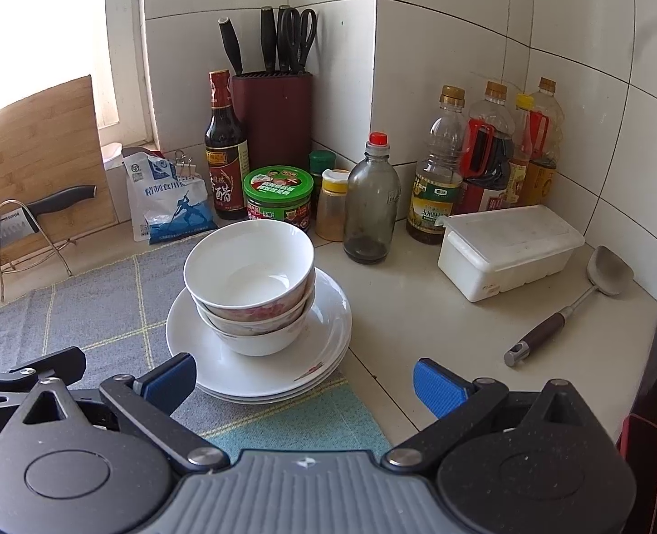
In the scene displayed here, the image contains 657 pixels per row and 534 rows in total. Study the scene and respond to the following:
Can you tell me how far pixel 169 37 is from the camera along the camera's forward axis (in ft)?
1.350

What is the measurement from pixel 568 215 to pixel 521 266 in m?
0.354

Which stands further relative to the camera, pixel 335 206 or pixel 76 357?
pixel 335 206

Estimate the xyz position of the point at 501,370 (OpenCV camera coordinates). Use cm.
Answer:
(19.6, 11.3, 33.0)

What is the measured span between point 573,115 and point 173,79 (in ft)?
2.486

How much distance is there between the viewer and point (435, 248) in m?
0.508

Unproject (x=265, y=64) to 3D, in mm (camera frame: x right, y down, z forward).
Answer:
(-102, -350, 500)

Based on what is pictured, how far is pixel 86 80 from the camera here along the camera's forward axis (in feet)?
1.200

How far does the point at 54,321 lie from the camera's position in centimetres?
34.1

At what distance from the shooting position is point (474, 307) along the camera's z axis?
1.338 ft

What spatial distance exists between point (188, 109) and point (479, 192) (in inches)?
19.86

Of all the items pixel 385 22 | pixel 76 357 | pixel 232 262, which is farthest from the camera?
pixel 385 22

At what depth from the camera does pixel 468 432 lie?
6.4cm

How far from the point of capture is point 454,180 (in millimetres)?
454

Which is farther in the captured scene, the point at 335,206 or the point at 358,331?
the point at 335,206

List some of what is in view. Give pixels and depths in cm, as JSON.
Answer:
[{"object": "knife block", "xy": [272, 114], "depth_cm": 48.8}, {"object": "green-lidded jar", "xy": [279, 196], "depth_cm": 45.6}, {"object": "white lidded box", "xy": [508, 250], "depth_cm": 37.6}]

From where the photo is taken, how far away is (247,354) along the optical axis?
0.963ft

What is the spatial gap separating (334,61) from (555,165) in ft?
1.543
